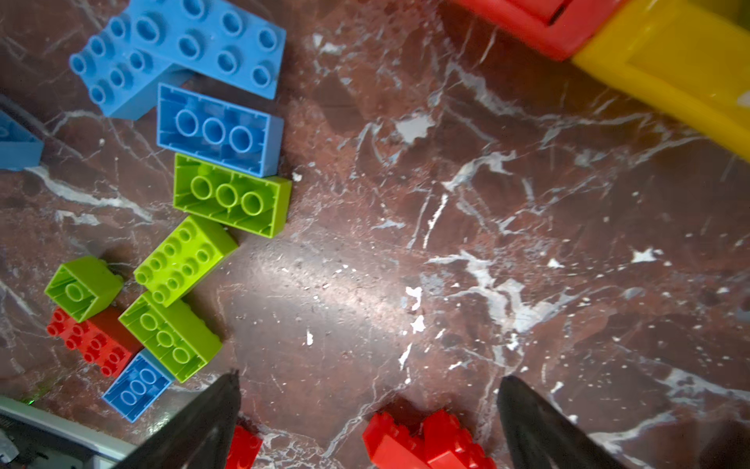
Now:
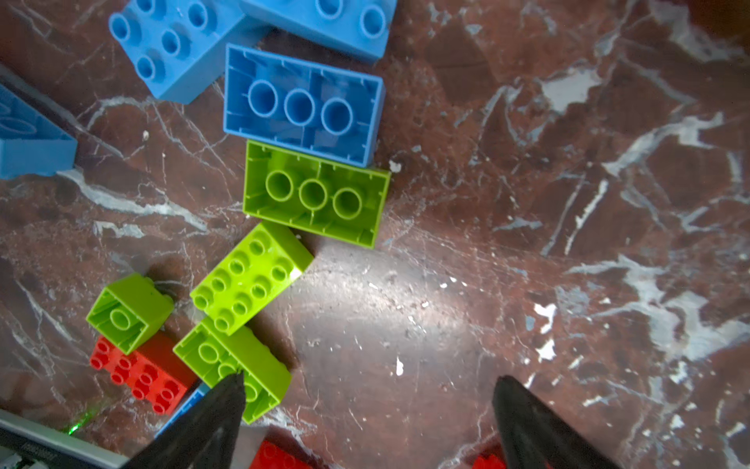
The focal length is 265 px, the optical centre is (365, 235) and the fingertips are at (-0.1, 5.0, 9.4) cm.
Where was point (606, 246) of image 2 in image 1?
[451, 243]
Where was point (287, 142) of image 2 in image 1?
[206, 155]
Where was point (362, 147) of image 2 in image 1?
[259, 163]
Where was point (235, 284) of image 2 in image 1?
[170, 264]
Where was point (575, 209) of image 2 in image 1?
[427, 215]
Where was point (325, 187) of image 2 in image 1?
[235, 191]
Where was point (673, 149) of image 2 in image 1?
[487, 174]
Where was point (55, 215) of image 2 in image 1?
[22, 204]
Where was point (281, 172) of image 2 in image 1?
[202, 177]
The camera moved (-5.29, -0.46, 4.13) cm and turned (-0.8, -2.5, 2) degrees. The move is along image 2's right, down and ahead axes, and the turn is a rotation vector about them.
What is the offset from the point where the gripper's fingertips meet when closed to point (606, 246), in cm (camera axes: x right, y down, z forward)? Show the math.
Same point in image 1: (451, 243)
Lens distortion: small
Without the rotation = (451, 243) rotated by (0.8, 2.5, -2) degrees = (464, 236)
Shift in x = 464 - 606 = -142 px
Pixels from centre = 464 - 365 = 99 px
Depth = (focal length · move right - pixels from centre · move ahead) / shift = (265 · (-5.29) - 99 · 4.13) / (-142) = (-1401.85 - 408.87) / (-142) = -1810.72 / (-142) = 12.8 cm
Right of the camera = (x - centre x) · depth / focal length = (606 - 365) · 12.8 / 265 = 11.6 cm
Down from the camera = (y - centre y) · depth / focal length = (246 - 235) · 12.8 / 265 = 0.5 cm
From the fingertips = (right, down, depth) - fingertips = (11.6, 0.5, 12.8) - (-0.1, 5.0, 9.4) = (11.7, -4.5, 3.4) cm
Between the fingers? no
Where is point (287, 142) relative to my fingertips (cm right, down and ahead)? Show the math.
Same point in image 1: (206, 155)
Lens distortion: small
Without the rotation = (206, 155) rotated by (0.8, 2.5, -2) degrees = (218, 158)
Shift in x = 218 - 287 = -69 px
Pixels from centre = 218 - 365 = -147 px
Depth = (focal length · move right - pixels from centre · move ahead) / shift = (265 · (-5.29) - (-147) · 4.13) / (-69) = (-1401.85 - (-607.11)) / (-69) = -794.74 / (-69) = 11.5 cm
Right of the camera ≈ -3.4 cm
Down from the camera ≈ -3.8 cm
From the fingertips = (right, down, depth) - fingertips = (-3.4, -3.8, 11.5) - (-0.1, 5.0, 9.4) = (-3.3, -8.8, 2.1) cm
Between the fingers? no
